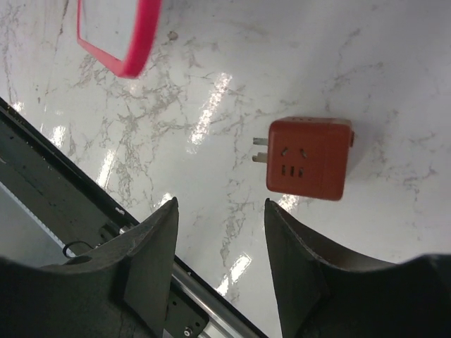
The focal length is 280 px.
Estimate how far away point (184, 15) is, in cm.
27.3
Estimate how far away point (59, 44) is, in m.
0.355
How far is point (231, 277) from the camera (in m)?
0.329
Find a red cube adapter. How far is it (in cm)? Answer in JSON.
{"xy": [306, 158], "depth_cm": 19.9}
